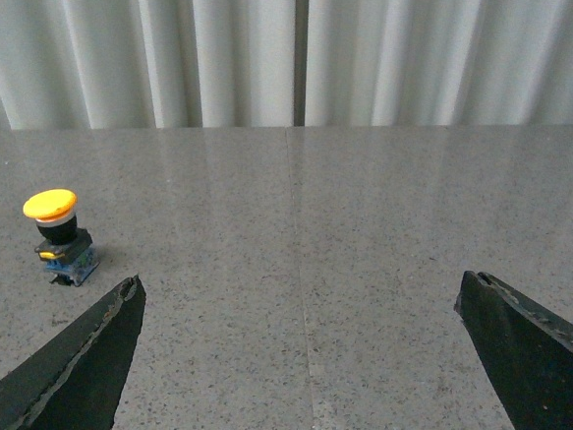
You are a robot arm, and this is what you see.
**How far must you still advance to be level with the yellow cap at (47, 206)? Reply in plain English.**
The along-axis distance from the fingertips to the yellow cap at (47, 206) works out to 18.1 cm.

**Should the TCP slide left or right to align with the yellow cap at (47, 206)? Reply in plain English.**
The side of the gripper that the yellow cap at (47, 206) is on is the left.

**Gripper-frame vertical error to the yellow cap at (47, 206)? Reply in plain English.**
The TCP, moving up or down in the end effector's frame to center on the yellow cap at (47, 206), needs to go 8.6 cm down.

